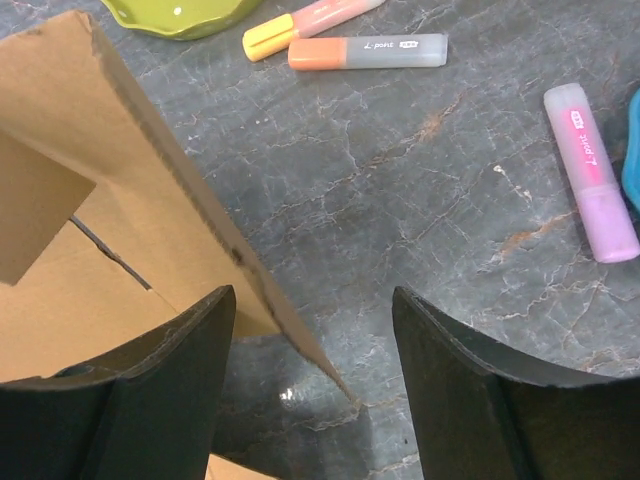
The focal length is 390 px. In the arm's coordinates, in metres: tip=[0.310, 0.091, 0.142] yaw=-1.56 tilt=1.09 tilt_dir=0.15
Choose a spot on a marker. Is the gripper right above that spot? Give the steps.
Marker: at (610, 230)
Where the gripper would land: (360, 308)
Offset right in the image ~ 0.152 m
Offset up in the image ~ 0.042 m
Image right, in the arm's axes = (cos(yaw), sin(yaw)) = (cos(-1.56), sin(-1.56)) = (0.011, -1.000)
Image up, in the arm's axes = (-sin(yaw), cos(yaw)) = (1.000, 0.011)
Move = offset right * image right + offset up * image up = 0.152 * (0.011, -1.000) + 0.042 * (1.000, 0.011) = (0.044, -0.152) m
New position = tip + move = (0.310, 0.091) + (0.044, -0.152) = (0.354, -0.061) m
Distance to move = sqrt(0.044**2 + (-0.152)**2) = 0.158 m
Lined up (within 0.02 m)? 0.158 >= 0.02, so no
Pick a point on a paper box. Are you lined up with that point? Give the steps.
Paper box: at (118, 237)
Where the gripper would land: (360, 308)
Offset right in the image ~ -0.084 m
Offset up in the image ~ 0.026 m
Image right, in the arm's axes = (cos(yaw), sin(yaw)) = (cos(-1.56), sin(-1.56)) = (0.011, -1.000)
Image up, in the arm's axes = (-sin(yaw), cos(yaw)) = (1.000, 0.011)
Move = offset right * image right + offset up * image up = -0.084 * (0.011, -1.000) + 0.026 * (1.000, 0.011) = (0.025, 0.084) m
New position = tip + move = (0.310, 0.091) + (0.025, 0.084) = (0.335, 0.175) m
Distance to move = sqrt(0.025**2 + 0.084**2) = 0.088 m
Lined up (within 0.02 m)? 0.088 >= 0.02, so no
